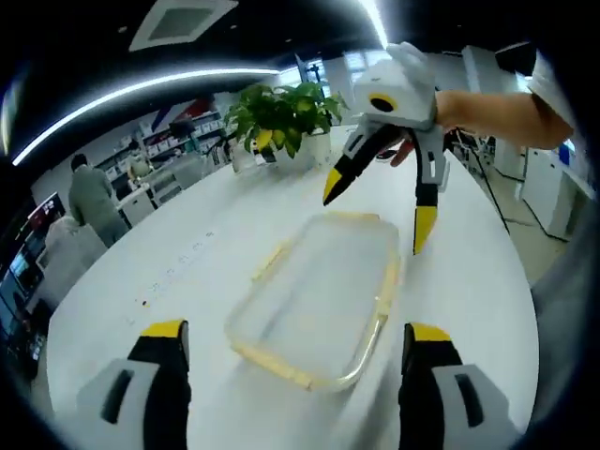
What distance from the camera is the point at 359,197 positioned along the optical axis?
399 mm

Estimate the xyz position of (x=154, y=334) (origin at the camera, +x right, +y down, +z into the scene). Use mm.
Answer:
(-71, 50, 69)

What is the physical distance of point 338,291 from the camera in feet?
0.73

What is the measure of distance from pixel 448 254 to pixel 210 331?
0.33 meters

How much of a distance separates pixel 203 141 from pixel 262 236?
615.5cm

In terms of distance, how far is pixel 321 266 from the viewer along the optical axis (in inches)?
10.36

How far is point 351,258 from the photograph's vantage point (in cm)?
26.3

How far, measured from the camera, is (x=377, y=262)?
24.5 cm

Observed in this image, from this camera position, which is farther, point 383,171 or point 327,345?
point 383,171

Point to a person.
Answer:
(94, 197)

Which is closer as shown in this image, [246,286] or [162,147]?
[246,286]

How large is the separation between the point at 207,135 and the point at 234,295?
6360 millimetres

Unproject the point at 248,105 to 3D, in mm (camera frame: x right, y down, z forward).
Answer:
(-133, -351, 454)

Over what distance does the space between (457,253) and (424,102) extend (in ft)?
0.68

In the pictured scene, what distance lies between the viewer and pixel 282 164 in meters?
0.65

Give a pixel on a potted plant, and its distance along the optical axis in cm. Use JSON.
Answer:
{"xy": [280, 108], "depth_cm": 46.4}

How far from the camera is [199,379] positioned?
0.15 metres

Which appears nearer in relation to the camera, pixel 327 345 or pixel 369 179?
pixel 327 345

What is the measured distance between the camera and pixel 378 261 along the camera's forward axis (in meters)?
0.25
